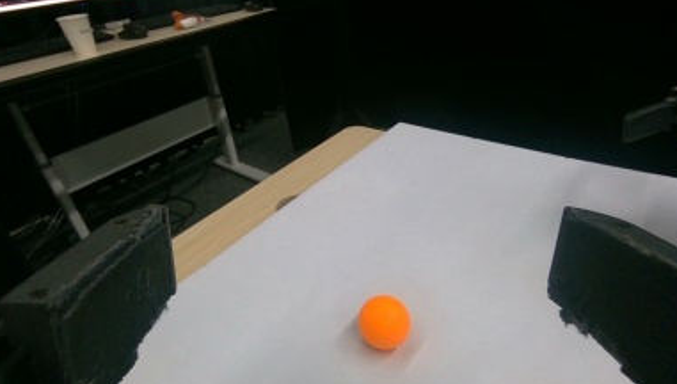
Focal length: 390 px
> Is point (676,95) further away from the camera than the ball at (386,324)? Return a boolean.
true
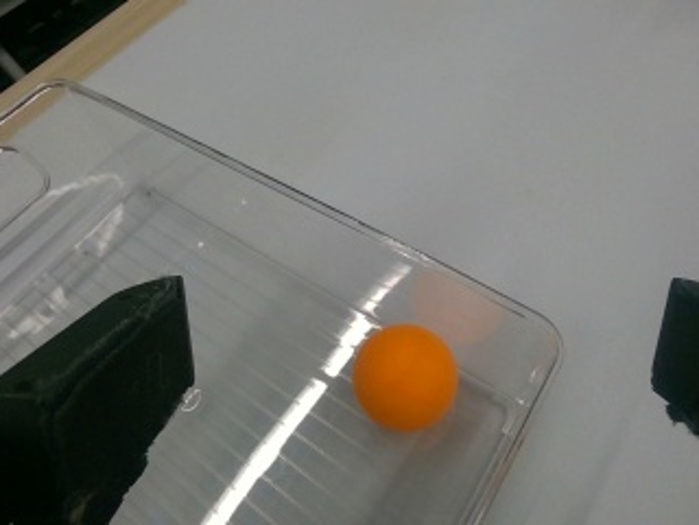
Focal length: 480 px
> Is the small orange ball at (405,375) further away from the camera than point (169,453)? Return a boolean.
false
